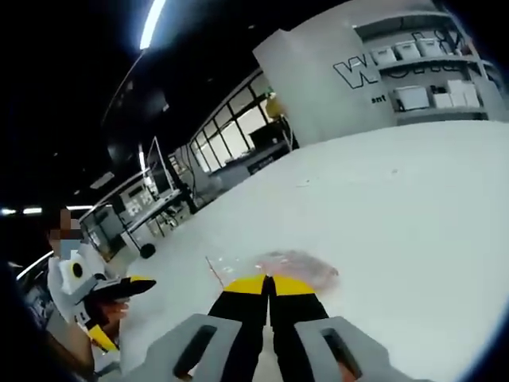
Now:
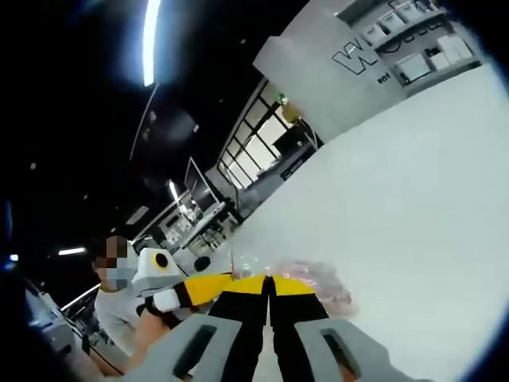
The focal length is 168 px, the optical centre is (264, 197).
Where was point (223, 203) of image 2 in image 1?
[178, 190]
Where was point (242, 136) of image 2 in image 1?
[221, 120]
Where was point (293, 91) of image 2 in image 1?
[283, 88]
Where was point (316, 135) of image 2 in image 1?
[294, 137]
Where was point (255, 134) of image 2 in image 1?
[235, 120]
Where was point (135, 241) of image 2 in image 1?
[96, 207]
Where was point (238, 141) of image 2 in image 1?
[216, 124]
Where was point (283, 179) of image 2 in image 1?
[250, 173]
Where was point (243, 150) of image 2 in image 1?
[219, 134]
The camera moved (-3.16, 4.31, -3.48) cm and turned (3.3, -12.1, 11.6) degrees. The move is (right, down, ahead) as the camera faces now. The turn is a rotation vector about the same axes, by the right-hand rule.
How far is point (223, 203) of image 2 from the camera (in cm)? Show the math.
Same point in image 1: (178, 190)
Lens distortion: too large to triangulate
Depth by eye ≈ 70.7 cm
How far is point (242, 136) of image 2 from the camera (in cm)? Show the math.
Same point in image 1: (221, 120)
Lens distortion: too large to triangulate
Depth by eye ≈ 488.1 cm
